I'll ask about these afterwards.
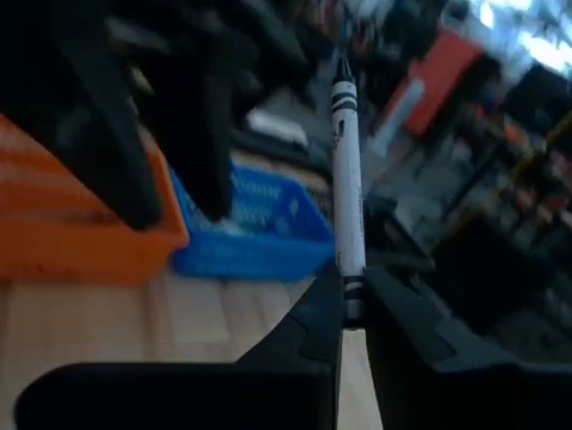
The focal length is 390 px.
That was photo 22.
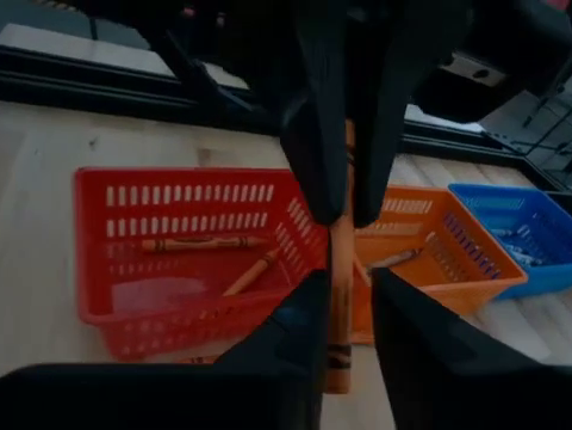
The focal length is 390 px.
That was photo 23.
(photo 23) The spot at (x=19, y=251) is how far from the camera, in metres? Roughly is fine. 0.25
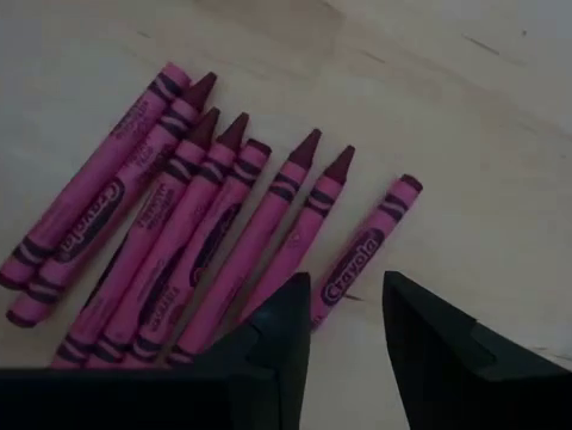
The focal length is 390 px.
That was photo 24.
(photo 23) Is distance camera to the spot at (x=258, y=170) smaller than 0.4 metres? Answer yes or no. yes
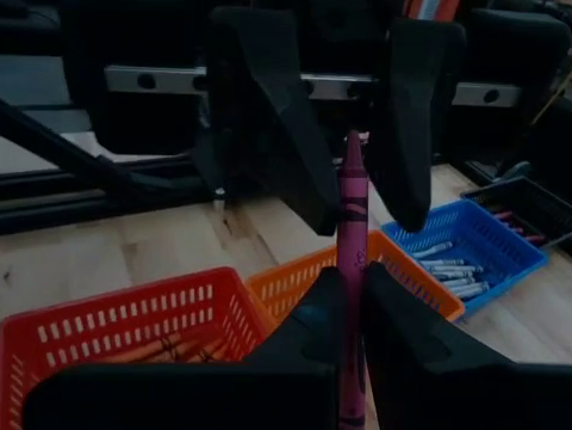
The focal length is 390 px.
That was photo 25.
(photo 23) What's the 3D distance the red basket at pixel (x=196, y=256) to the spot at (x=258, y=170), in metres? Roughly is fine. 0.08
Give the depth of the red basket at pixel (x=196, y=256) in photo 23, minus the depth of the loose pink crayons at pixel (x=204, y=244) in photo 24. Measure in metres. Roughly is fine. 0.17
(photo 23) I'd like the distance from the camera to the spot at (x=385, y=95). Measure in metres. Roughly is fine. 0.12
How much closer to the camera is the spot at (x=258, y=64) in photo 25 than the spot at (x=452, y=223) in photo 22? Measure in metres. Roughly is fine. 3.09
